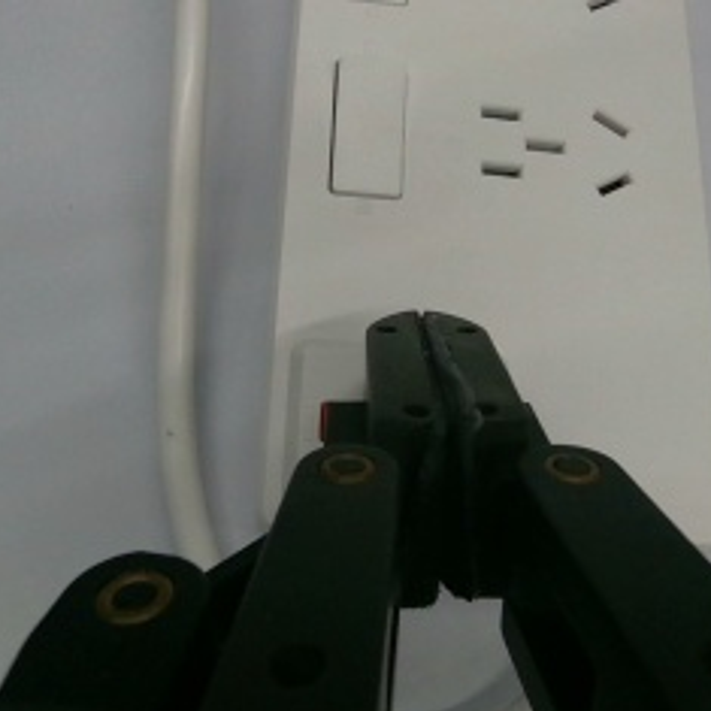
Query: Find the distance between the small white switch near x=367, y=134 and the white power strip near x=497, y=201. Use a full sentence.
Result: The real-world distance between the small white switch near x=367, y=134 and the white power strip near x=497, y=201 is approximately 3 centimetres.
